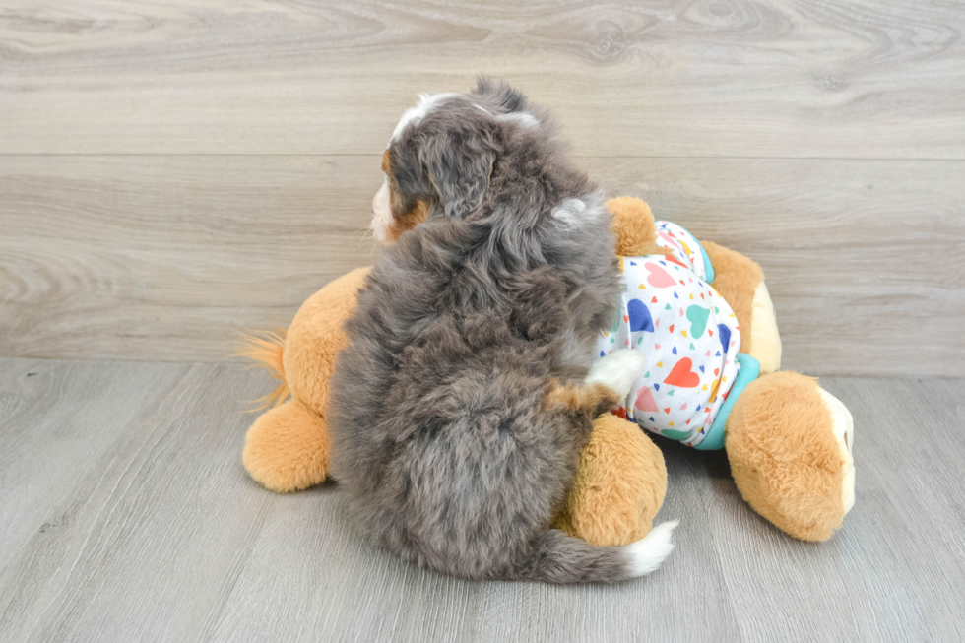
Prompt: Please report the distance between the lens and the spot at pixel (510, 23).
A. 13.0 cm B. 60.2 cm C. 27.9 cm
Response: B

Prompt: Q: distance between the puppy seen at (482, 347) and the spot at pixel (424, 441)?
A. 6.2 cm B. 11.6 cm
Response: A

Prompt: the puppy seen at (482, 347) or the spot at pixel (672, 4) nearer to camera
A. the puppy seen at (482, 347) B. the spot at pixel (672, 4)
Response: A

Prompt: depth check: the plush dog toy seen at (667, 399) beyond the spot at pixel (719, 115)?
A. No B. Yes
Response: A

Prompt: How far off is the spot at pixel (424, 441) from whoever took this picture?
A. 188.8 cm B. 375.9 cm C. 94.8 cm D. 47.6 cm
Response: D

